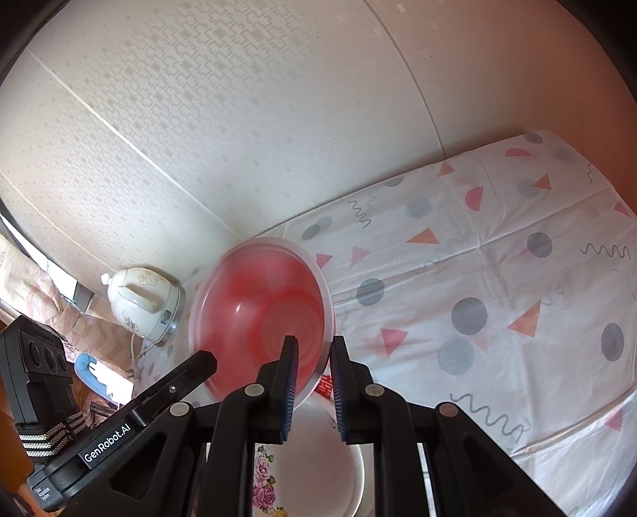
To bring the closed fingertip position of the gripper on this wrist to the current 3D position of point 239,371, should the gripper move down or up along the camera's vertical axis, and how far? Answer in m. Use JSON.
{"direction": "down", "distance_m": 0.033}

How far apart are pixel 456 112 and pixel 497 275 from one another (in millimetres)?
260

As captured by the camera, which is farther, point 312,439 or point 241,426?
point 312,439

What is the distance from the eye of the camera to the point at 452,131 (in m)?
0.278

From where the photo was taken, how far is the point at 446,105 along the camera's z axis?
247mm

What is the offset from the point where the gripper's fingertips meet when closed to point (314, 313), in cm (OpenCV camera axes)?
(-0.1, -1.2, 4.2)

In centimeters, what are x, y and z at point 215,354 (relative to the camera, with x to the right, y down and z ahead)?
(-7.4, 5.8, 16.8)

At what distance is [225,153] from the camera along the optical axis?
319mm

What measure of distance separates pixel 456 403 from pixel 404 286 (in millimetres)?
120

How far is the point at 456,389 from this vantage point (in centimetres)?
14.8

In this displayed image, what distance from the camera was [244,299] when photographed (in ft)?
0.622

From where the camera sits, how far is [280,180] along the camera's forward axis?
0.363 meters

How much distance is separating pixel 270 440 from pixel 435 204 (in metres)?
0.274

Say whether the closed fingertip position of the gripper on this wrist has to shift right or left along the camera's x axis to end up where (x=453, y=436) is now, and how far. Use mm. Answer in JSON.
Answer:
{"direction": "right", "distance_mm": 39}

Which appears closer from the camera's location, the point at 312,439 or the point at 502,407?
the point at 502,407

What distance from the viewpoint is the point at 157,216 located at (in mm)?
402

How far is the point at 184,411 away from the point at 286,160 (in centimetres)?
35.1

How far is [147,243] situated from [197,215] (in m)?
0.166

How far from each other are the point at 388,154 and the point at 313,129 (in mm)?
119

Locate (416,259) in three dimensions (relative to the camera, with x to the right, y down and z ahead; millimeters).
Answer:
(103, -19, 230)

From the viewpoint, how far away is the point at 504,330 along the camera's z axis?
0.146m

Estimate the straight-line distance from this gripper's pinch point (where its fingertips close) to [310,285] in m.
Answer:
0.050

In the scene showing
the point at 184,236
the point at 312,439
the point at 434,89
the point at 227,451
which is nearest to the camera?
the point at 227,451

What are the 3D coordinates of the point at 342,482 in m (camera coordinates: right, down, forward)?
(0.023, 0.163, 0.143)

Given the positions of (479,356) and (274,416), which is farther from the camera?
(479,356)

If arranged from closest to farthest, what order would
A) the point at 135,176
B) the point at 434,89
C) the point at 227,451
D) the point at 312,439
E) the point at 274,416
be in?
1. the point at 227,451
2. the point at 274,416
3. the point at 312,439
4. the point at 434,89
5. the point at 135,176

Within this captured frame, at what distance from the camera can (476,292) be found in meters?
0.175
